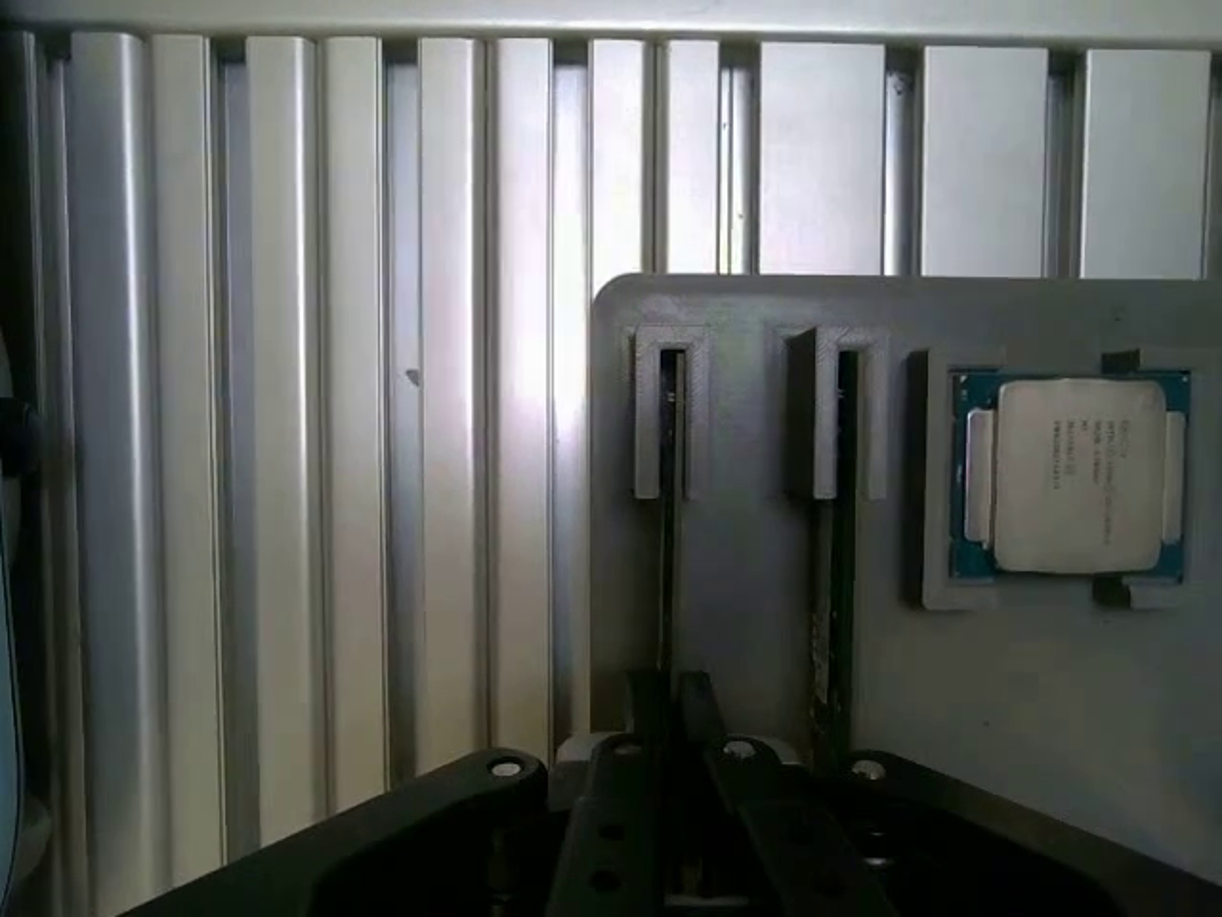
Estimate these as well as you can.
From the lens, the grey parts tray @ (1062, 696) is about 17.8cm away.
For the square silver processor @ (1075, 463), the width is 4.9cm.
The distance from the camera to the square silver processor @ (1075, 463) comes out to 16.2cm.
